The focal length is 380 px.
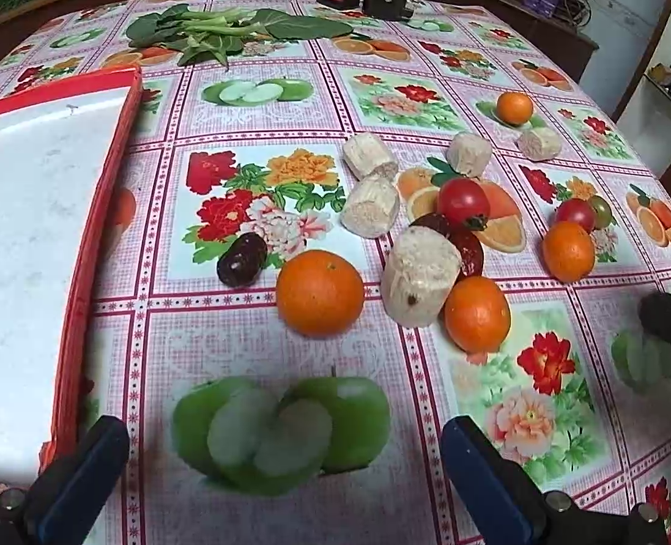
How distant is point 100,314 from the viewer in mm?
149

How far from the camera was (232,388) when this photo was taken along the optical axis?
142mm

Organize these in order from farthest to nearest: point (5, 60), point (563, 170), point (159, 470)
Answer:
point (5, 60) → point (563, 170) → point (159, 470)

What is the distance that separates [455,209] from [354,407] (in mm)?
114

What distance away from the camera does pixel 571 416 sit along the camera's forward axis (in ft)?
0.51

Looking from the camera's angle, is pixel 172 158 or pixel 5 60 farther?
pixel 5 60

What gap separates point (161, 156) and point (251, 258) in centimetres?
11.4

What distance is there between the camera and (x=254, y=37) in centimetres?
34.4

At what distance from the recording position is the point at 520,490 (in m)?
0.07

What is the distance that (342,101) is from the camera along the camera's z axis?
27.3 cm

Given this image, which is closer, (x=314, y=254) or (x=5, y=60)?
(x=314, y=254)

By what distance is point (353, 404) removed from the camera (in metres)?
0.15

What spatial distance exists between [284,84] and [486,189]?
0.18 m

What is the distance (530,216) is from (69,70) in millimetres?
460

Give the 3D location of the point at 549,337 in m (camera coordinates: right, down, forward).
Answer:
(0.119, 0.032, 0.181)

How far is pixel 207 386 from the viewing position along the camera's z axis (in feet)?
0.46

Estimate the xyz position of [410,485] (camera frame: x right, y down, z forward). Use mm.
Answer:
(32, 83, 130)

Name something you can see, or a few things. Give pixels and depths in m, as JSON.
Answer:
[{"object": "red-rimmed tray", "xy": [93, 232], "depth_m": 0.146}]
